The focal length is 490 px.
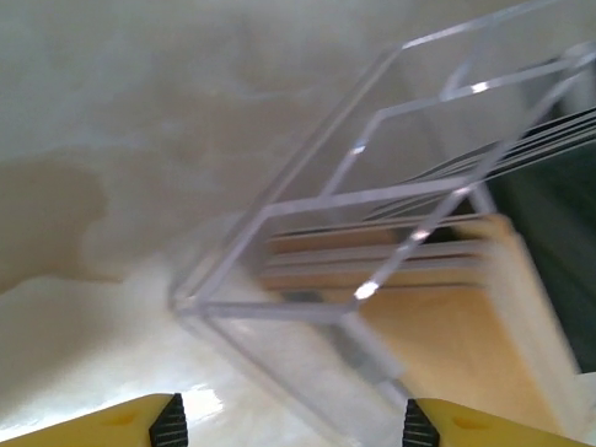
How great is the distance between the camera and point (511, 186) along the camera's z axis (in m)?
0.100

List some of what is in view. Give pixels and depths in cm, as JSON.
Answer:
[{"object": "tray", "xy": [311, 190], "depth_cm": 13.2}]

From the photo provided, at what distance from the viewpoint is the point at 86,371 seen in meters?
0.104

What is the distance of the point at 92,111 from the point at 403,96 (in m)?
0.089

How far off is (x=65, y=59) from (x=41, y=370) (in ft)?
0.206

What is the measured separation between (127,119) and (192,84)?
1.7 centimetres

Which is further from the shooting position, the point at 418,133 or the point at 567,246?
the point at 418,133

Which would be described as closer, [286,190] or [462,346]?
[462,346]

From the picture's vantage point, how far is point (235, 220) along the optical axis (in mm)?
120

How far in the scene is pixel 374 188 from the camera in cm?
14.5

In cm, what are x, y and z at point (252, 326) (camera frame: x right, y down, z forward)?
(-1.2, 2.7, 12.8)

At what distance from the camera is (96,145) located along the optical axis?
3.85 inches

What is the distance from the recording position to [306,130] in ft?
0.419

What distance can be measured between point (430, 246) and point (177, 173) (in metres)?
0.057

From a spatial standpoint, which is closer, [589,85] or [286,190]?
[589,85]

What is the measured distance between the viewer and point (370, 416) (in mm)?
163

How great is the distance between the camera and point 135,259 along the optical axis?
106mm

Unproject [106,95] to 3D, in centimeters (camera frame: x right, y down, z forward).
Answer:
(-3.9, -2.6, 9.7)
